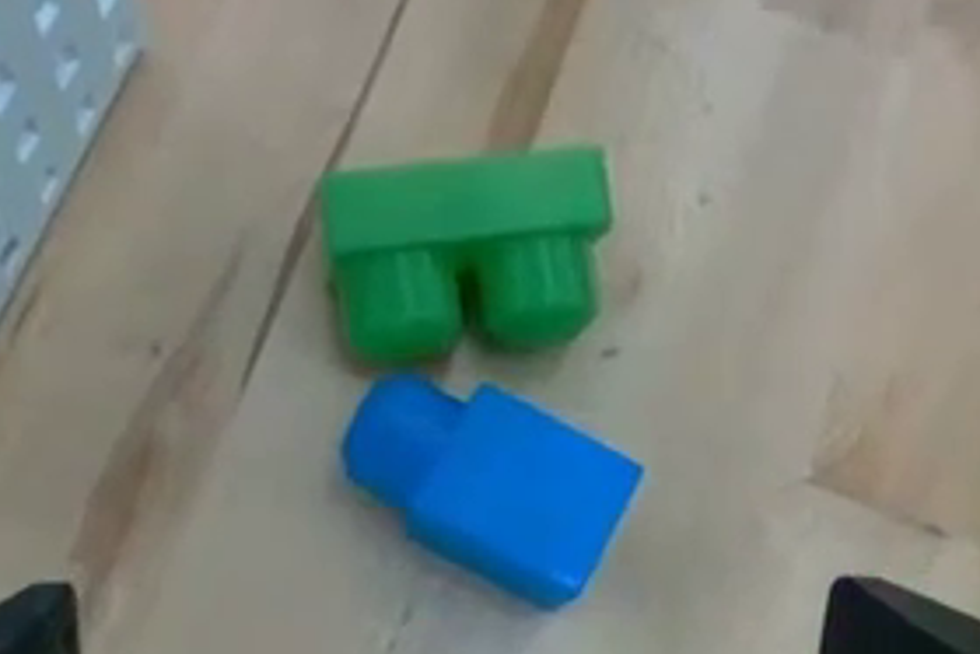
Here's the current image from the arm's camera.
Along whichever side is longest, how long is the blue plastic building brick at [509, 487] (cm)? 5.8
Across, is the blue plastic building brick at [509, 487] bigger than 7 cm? no
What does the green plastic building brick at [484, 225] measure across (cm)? 5.7
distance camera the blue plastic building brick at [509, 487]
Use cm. 23.1
